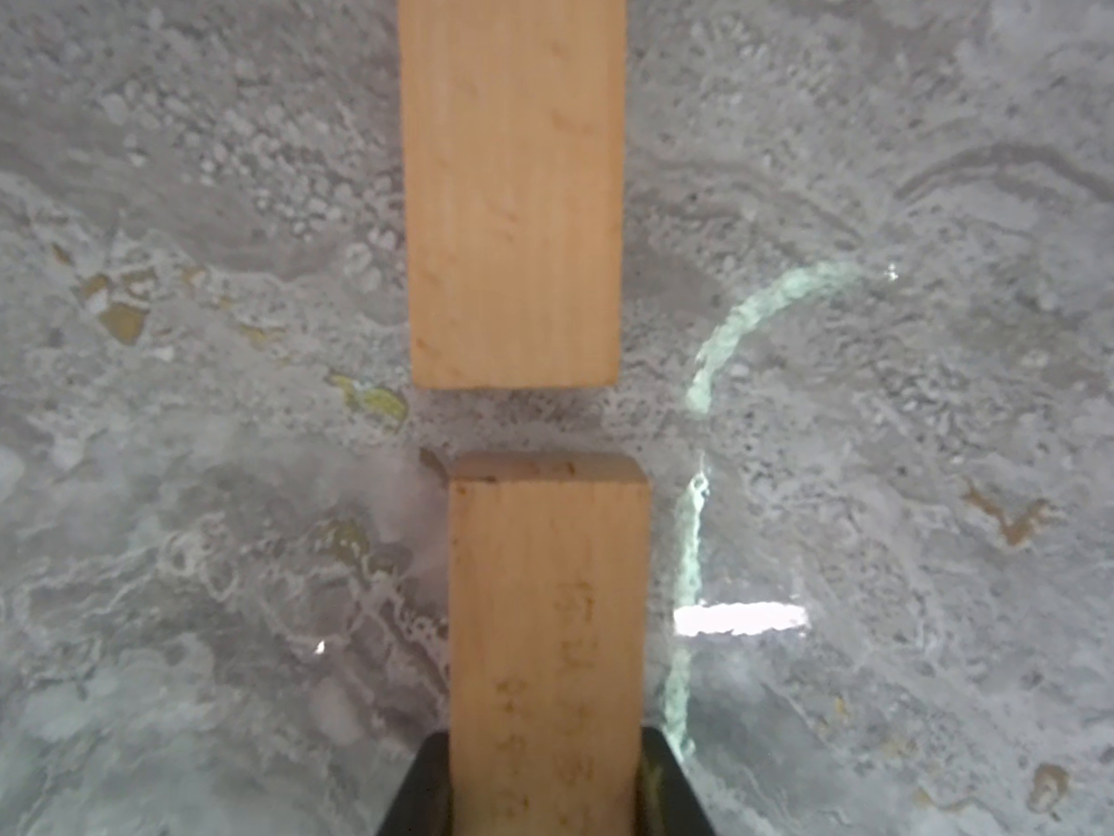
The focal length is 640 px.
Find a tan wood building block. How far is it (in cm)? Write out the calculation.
Position in the image: (548, 615)
Edge pixels: (450, 715), (642, 715)
Span in the image = 642 - 450 = 192 px
True span ~ 2.4 cm
Distance from the camera = focal length * true span / span in the image = 640 * 2.4 / 192 = 8.0 cm
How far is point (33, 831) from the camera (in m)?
0.097
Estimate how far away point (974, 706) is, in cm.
10.4
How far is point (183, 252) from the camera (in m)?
0.084
